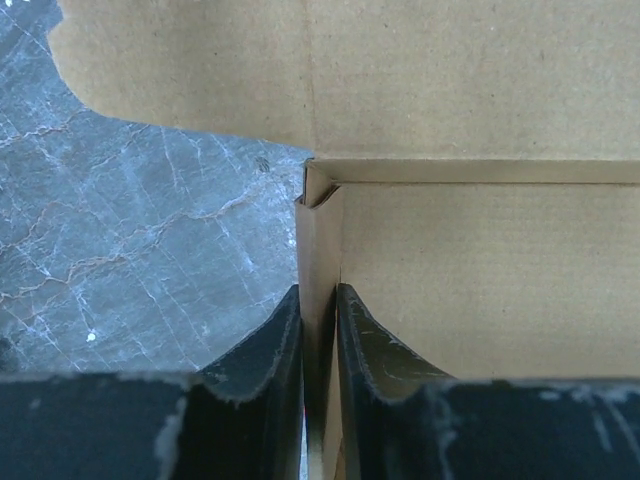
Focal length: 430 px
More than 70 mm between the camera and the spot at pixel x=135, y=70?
yes
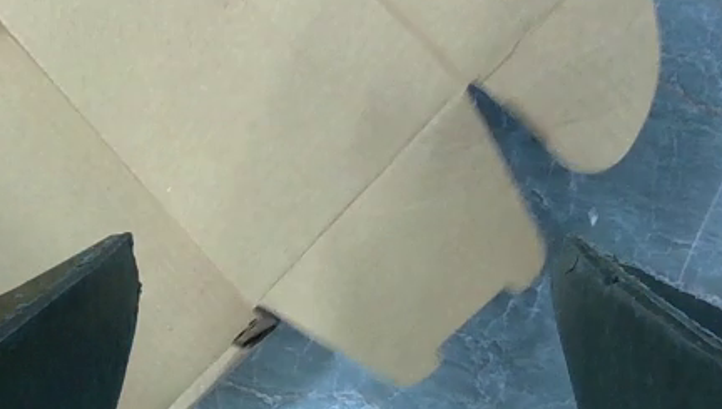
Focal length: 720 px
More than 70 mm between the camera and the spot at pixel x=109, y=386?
yes
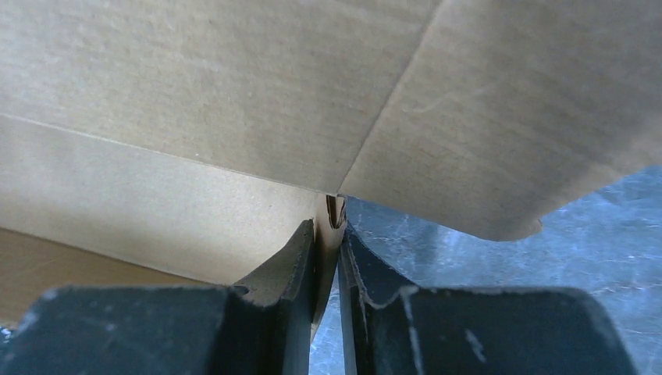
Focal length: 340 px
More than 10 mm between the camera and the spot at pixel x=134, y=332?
yes
